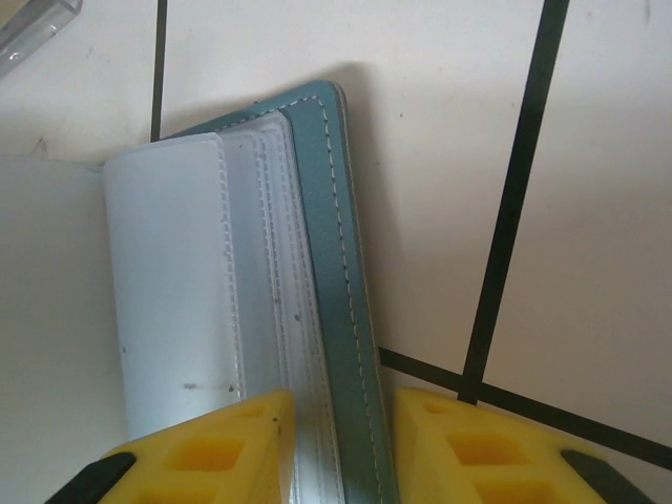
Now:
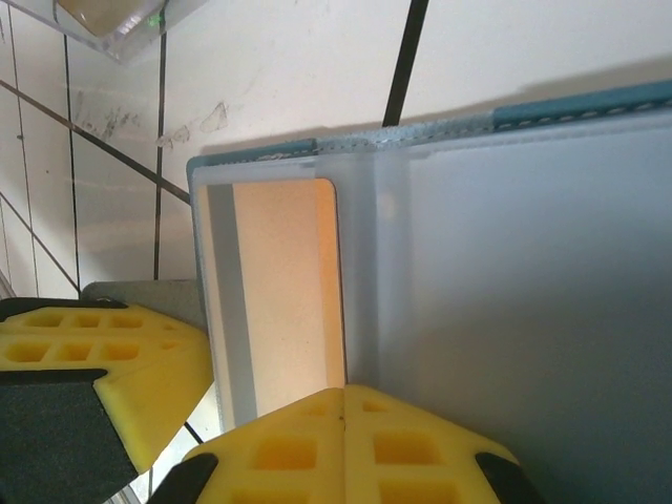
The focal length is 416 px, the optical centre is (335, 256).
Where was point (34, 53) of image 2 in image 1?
out of view
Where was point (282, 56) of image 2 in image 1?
[82, 96]
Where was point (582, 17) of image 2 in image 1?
[237, 54]
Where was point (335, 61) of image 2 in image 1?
[117, 96]
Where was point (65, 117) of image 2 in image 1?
out of view
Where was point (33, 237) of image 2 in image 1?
out of view
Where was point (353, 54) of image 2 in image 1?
[127, 89]
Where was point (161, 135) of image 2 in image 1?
out of view
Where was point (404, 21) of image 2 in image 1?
[153, 65]
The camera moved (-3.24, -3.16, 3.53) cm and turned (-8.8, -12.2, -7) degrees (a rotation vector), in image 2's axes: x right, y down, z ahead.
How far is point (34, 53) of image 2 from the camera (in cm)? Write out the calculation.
In image 1: out of view, so can't triangulate
Estimated depth ≈ 23.6 cm
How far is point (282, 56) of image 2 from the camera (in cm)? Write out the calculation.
In image 1: (82, 96)
Lens distortion: small
Without the rotation = (82, 96) rotated by (8.8, 12.2, 7) degrees = (201, 13)
Parallax in x = 201 - 282 = -81 px
Pixels from centre = 201 - 335 = -134 px
Depth = (focal length × move right - pixels from centre × move ahead) / parallax = (416 × (-3.24) - (-134) × 3.53) / (-81) = (-1347.84 - (-473.02)) / (-81) = -874.82 / (-81) = 10.8 cm
